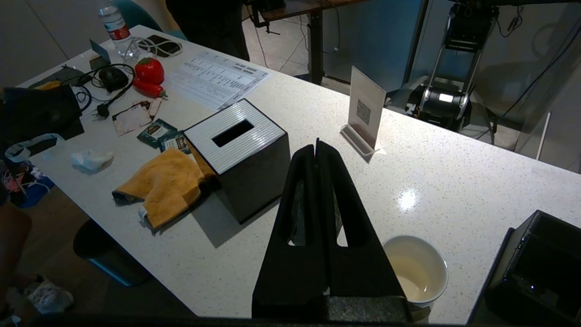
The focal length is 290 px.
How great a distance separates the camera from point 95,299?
1.342 metres

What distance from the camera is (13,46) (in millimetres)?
1609

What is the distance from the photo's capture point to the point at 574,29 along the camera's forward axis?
1.215 meters

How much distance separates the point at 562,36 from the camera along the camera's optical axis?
1263mm

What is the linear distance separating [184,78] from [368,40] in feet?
4.240

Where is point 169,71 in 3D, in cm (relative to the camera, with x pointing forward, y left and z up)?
(94.2, 39.1, 30.4)

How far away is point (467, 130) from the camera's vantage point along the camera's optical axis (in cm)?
146.2

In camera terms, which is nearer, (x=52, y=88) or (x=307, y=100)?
(x=307, y=100)

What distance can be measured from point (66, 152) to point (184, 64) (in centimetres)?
43.6

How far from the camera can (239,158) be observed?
454 mm

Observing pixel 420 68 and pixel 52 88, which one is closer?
pixel 52 88

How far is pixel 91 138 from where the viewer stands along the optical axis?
30.20 inches

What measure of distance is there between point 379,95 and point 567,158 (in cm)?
67.1

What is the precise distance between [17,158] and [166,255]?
0.537 meters

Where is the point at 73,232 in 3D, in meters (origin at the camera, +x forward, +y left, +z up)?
(1.587, 1.192, -0.370)

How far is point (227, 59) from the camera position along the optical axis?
3.136ft

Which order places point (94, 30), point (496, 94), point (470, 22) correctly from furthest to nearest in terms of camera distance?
point (94, 30), point (496, 94), point (470, 22)

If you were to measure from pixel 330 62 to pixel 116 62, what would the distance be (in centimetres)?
146.6

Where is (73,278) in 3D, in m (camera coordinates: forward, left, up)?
(1.423, 1.069, -0.561)

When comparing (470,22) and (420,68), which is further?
(420,68)

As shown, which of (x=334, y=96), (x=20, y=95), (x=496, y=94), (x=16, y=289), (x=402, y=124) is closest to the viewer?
(x=402, y=124)

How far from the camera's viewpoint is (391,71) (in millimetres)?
1872

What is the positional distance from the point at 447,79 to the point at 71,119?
5.179ft
